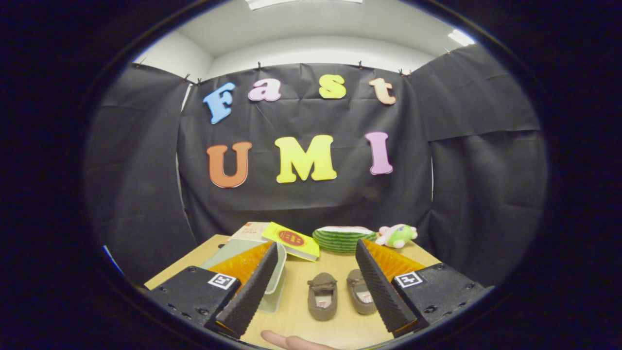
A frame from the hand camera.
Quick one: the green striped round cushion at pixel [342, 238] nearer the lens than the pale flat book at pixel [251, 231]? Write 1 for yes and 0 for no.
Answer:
1
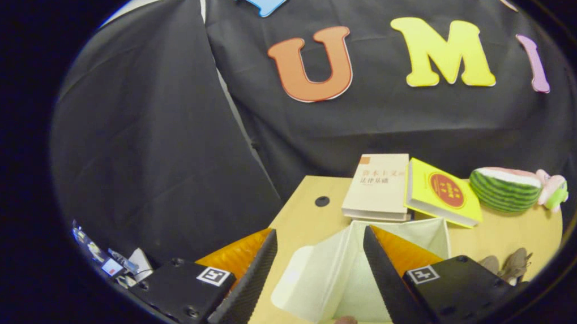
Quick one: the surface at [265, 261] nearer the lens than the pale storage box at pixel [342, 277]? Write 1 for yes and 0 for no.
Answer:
1
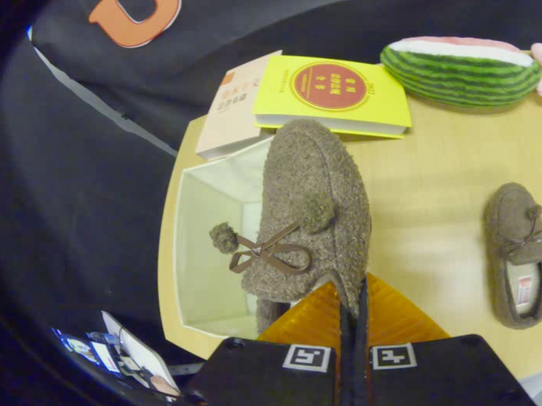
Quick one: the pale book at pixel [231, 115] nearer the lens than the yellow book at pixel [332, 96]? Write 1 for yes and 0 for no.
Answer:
0
